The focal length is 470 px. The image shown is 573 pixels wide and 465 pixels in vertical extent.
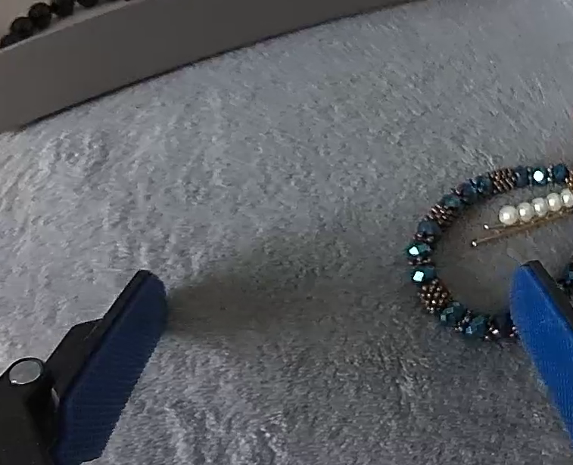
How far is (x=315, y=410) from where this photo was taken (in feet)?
0.353

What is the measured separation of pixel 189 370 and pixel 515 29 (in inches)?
7.77

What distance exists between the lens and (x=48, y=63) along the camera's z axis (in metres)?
0.150

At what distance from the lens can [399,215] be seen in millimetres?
136

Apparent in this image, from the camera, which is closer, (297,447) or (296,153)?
(297,447)

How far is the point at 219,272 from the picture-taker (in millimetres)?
130

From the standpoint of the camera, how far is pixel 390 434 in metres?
0.102

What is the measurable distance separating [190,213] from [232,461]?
74mm

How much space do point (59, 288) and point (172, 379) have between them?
4.7 cm

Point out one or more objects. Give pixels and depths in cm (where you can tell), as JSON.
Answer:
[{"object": "blue beaded bracelet", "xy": [433, 244]}, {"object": "pearl hairpin", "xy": [535, 209], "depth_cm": 12.8}]

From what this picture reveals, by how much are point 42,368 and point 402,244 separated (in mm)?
98

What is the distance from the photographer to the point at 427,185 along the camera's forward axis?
0.141 m

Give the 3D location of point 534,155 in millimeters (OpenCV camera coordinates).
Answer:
(86, -24, 144)

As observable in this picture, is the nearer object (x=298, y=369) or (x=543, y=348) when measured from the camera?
(x=543, y=348)

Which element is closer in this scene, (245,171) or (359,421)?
(359,421)

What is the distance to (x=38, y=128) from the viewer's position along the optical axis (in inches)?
6.57

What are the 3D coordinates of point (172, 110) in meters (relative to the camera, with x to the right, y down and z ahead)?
(-0.043, -0.044, 0.166)

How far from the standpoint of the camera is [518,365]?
0.107 meters
